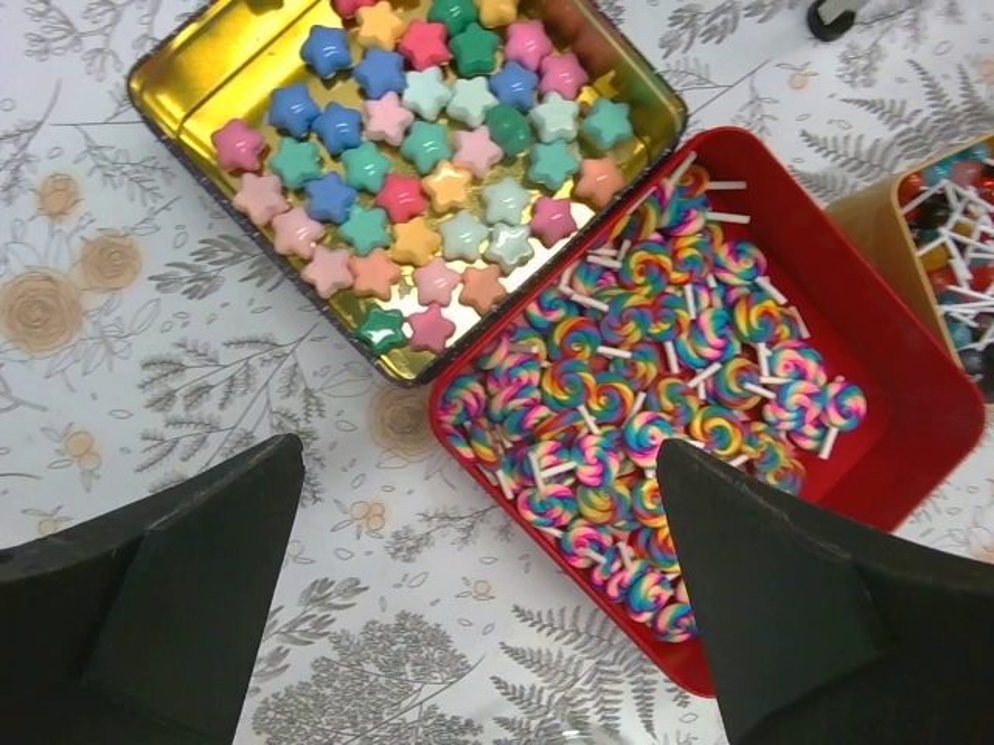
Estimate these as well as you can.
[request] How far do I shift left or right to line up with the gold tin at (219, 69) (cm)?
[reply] Left by 12.0 centimetres
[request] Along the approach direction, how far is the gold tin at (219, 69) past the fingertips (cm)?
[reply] 20.0 centimetres
